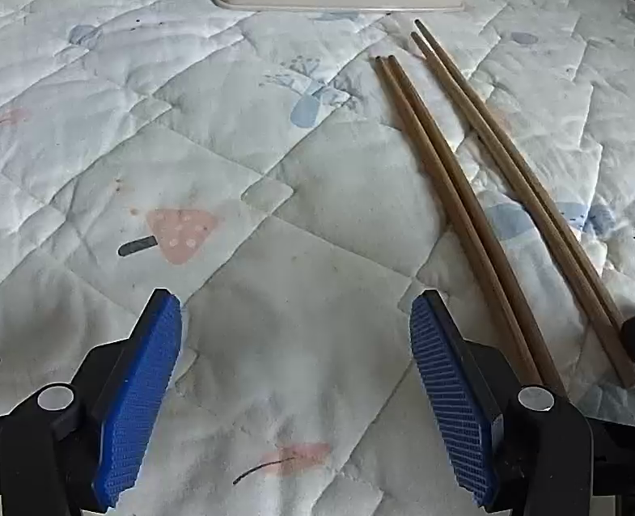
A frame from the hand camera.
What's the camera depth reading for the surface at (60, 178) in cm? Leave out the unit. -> 18.8
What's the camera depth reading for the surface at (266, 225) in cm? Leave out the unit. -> 19.2
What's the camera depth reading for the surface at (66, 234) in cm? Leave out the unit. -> 17.3
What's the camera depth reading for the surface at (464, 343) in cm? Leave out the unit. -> 10.1
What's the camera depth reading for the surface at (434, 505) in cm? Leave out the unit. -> 13.9
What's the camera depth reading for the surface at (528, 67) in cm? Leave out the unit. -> 29.7
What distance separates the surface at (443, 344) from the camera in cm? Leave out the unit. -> 10.3
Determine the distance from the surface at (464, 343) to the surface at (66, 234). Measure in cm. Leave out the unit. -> 14.7
